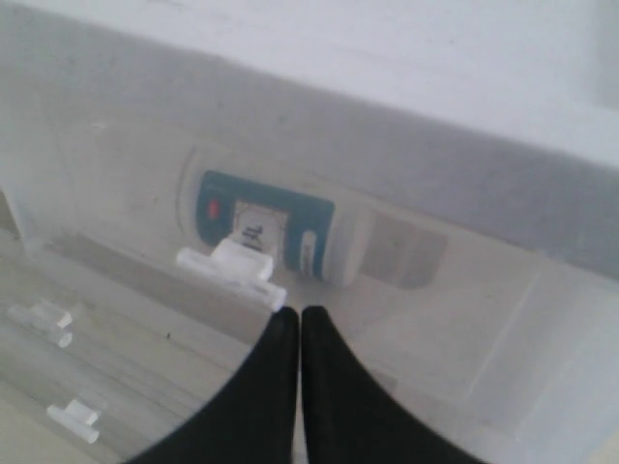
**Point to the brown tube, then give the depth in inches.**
not in this picture

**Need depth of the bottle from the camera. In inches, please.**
4.6 inches

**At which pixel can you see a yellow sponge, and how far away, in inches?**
yellow sponge not visible

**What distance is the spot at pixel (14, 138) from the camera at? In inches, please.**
5.7 inches

